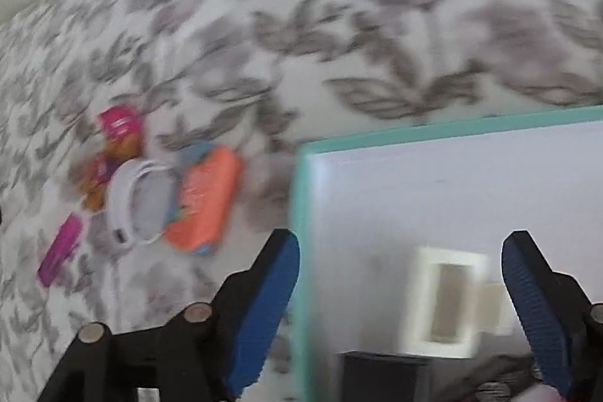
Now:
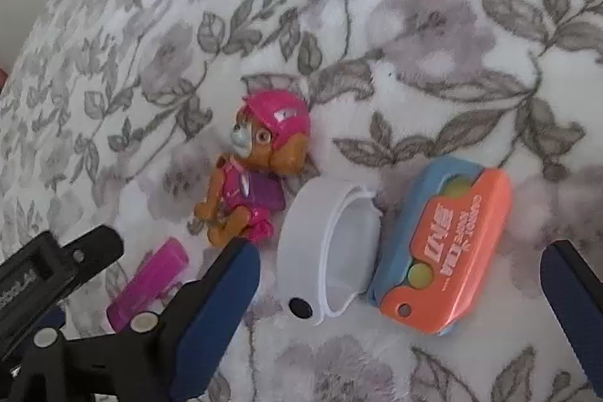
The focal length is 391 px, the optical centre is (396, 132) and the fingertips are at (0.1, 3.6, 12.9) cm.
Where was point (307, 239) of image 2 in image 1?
[117, 196]
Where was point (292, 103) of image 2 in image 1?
[128, 113]
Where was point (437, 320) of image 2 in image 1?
[189, 242]
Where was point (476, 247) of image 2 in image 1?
[212, 196]
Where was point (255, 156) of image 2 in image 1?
[108, 150]
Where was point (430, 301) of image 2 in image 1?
[186, 230]
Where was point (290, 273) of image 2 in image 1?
[111, 214]
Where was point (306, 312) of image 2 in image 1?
[122, 239]
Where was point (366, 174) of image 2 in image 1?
[170, 156]
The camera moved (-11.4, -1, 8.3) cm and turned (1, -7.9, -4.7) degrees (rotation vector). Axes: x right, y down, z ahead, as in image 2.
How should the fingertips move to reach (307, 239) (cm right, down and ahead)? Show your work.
Match in image 1: (117, 196)
Lens distortion: too large to triangulate
Estimated depth ≈ 13.2 cm
Right of the camera ≈ -3.1 cm
Down from the camera ≈ 3.8 cm
Offset = (right, down, depth) − fingertips = (-3.1, 3.8, 13.2) − (0.1, 3.6, 12.9) = (-3.2, 0.2, 0.3) cm
If I closed now, would that point be between the fingertips? maybe
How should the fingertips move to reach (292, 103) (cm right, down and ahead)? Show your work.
Match in image 1: (128, 113)
Lens distortion: too large to triangulate
Estimated depth ≈ 18.1 cm
Right of the camera = (x − centre x) × depth ÷ focal length = (292 − 396) × 18.1 ÷ 391 = -4.8 cm
Down from the camera = (y − centre y) × depth ÷ focal length = (103 − 132) × 18.1 ÷ 391 = -1.3 cm
Offset = (right, down, depth) − fingertips = (-4.8, -1.3, 18.1) − (0.1, 3.6, 12.9) = (-4.9, -4.9, 5.2) cm
If I closed now, would that point be between the fingertips? no
